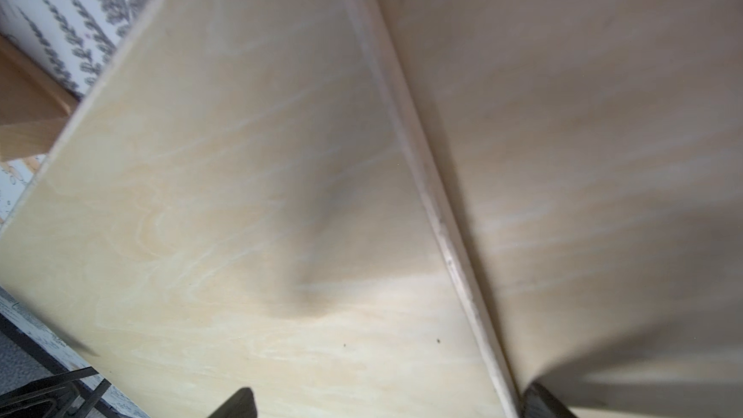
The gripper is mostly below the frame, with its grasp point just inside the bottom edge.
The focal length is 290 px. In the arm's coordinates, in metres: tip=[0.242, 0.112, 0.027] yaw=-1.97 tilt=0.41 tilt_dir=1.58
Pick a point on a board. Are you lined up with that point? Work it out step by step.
Board: pixel (222, 213)
Where the gripper would land: (405, 358)
Error right in the image ~ -0.070 m
Error up in the image ~ 0.044 m
Image right, in the arm's axes = (cos(yaw), sin(yaw)) = (cos(-1.97), sin(-1.97)) = (-0.389, -0.921)
Image up, in the arm's axes = (-sin(yaw), cos(yaw)) = (0.921, -0.389)
Move = error right * image right + error up * image up = -0.070 * (-0.389, -0.921) + 0.044 * (0.921, -0.389) = (0.068, 0.047) m
Goal = tip + move = (0.242, 0.112) + (0.068, 0.047) = (0.310, 0.159) m
Distance to move = sqrt(0.068**2 + 0.047**2) = 0.083 m
Lined up (within 0.02 m)? 0.083 >= 0.02, so no
